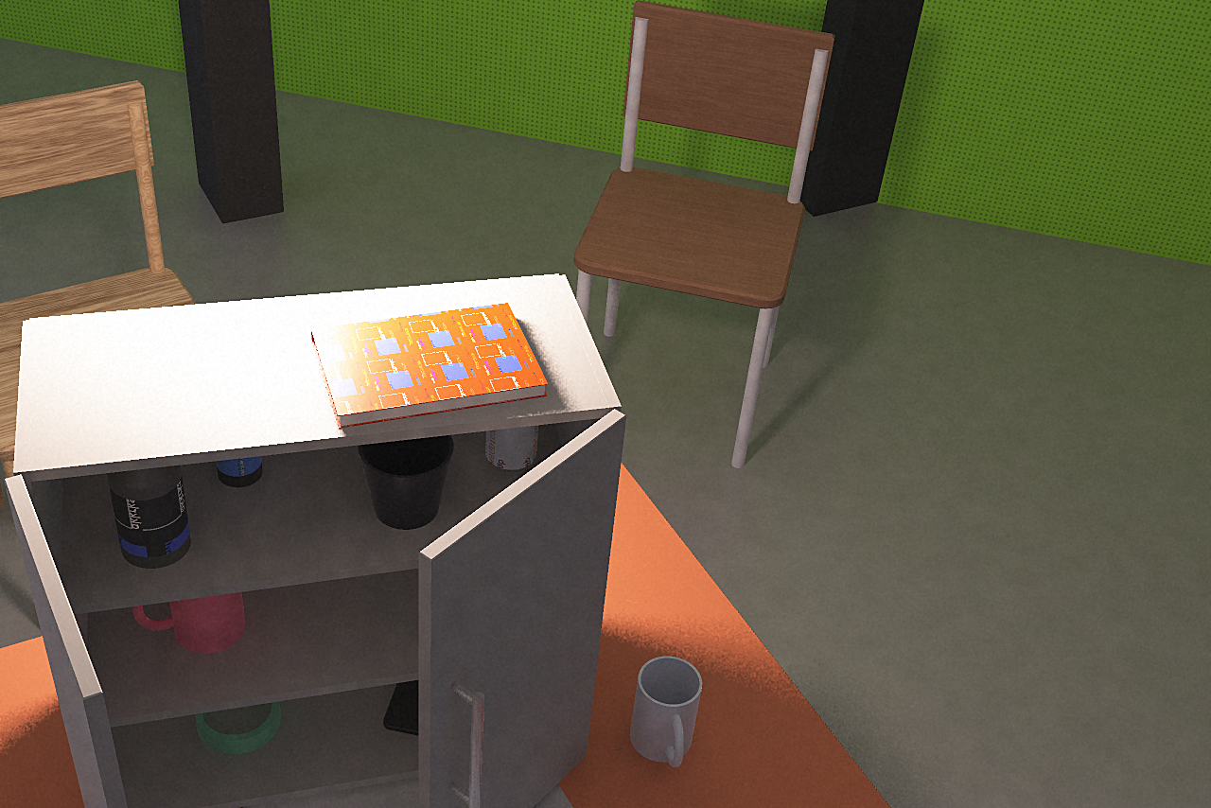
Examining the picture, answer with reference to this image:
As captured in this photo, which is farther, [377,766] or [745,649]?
[745,649]

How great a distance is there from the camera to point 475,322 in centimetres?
136.5

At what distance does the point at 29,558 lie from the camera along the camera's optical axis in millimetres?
1135

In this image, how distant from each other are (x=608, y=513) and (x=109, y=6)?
3522mm

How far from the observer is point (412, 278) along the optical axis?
3622 mm

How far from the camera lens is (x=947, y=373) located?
3.50 m

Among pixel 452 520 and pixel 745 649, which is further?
pixel 745 649

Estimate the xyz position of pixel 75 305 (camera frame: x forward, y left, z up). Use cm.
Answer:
(266.6, 98.6, 18.4)

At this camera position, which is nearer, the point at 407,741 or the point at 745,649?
the point at 407,741

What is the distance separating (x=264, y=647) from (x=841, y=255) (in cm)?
266.9

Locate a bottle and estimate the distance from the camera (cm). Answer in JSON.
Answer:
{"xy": [150, 516], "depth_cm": 128.8}

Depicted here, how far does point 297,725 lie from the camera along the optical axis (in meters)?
1.60

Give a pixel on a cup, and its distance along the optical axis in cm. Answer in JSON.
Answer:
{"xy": [407, 492], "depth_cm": 135.0}

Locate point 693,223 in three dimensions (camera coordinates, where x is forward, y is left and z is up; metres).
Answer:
(3.065, -0.189, 0.385)

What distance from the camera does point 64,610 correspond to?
106.8cm

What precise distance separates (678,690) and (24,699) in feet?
2.43

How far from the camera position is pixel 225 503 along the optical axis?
140.2cm

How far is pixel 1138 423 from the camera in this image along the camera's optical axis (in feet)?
11.17

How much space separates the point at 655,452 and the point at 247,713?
1.67 meters
